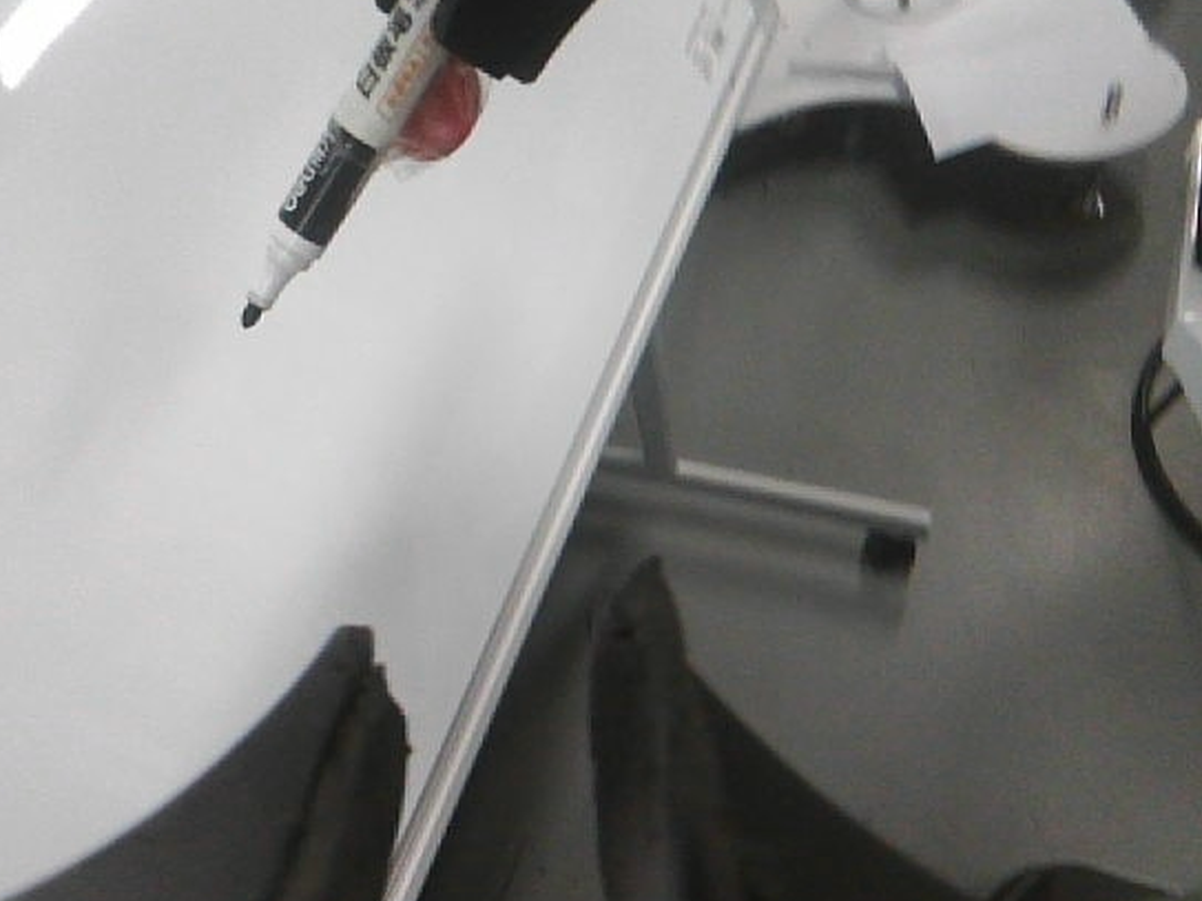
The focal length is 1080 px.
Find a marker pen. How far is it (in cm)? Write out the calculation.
Location: (390, 83)
Edge pixels: (318, 144), (370, 173)
Size in pixels = √((370 - 318)² + (173 - 144)²) = 60 px
Physical size ≈ 1.4 cm
Depth = focal length · physical size / size in pixels = 1080 · 1.4 / 60 = 25.2 cm
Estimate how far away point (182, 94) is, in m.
0.41
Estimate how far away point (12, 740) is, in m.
0.34
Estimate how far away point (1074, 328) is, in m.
1.54
